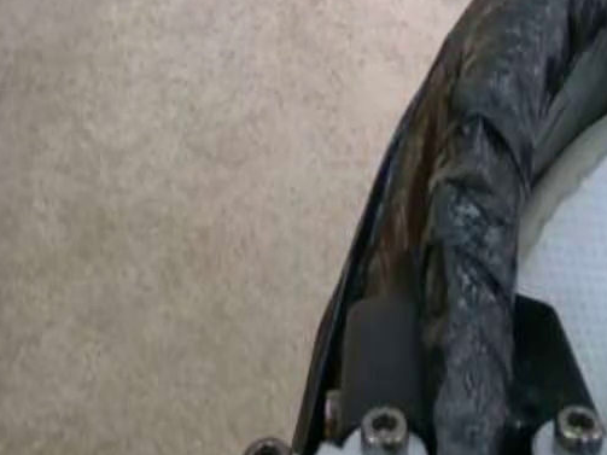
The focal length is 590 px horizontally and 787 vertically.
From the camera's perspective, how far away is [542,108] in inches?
4.42

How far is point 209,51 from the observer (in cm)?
70.1

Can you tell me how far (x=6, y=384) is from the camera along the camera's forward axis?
463mm

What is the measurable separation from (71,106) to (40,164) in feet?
0.208

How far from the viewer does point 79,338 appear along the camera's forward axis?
1.610ft

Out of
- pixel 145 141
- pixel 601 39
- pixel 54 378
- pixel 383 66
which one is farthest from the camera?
pixel 383 66

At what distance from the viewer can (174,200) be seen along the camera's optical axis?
58.0cm

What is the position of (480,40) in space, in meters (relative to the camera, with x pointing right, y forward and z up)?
(0.034, 0.113, 0.027)

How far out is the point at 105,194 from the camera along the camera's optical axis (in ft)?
1.869

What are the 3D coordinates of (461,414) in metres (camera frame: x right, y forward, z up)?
(0.024, 0.087, -0.021)

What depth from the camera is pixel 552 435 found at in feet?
0.287

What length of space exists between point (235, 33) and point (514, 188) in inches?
25.86

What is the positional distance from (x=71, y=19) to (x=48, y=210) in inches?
8.21

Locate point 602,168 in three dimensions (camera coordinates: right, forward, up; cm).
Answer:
(8.6, 16.2, 1.3)

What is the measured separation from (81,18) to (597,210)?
637mm

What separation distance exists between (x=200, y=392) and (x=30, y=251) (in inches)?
6.69

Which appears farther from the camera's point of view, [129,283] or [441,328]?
[129,283]

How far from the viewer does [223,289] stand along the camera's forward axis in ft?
1.763

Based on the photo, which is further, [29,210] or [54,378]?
[29,210]

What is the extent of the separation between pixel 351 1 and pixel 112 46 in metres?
0.310

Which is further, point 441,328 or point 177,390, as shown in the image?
point 177,390

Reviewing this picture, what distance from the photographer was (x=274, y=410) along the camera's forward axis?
1.588 feet

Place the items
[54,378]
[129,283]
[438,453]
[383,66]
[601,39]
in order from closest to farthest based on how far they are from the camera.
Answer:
1. [438,453]
2. [601,39]
3. [54,378]
4. [129,283]
5. [383,66]
